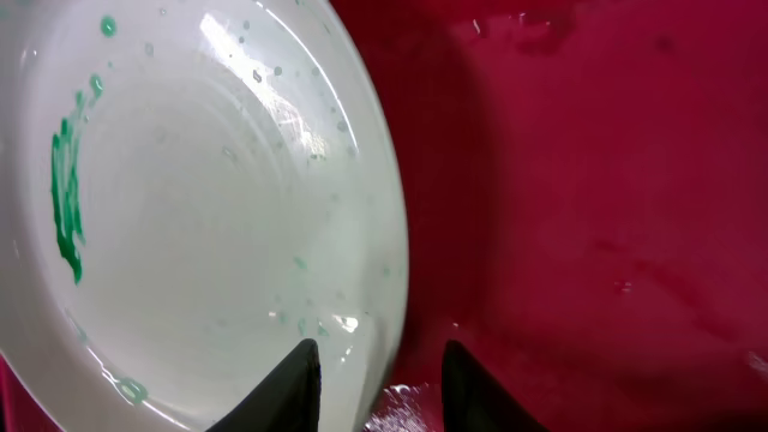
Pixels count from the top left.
Query: From the tips of the fingers, how far is it to the white plate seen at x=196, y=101 in cm? A rough figure will do.
Result: The white plate is 10 cm away.
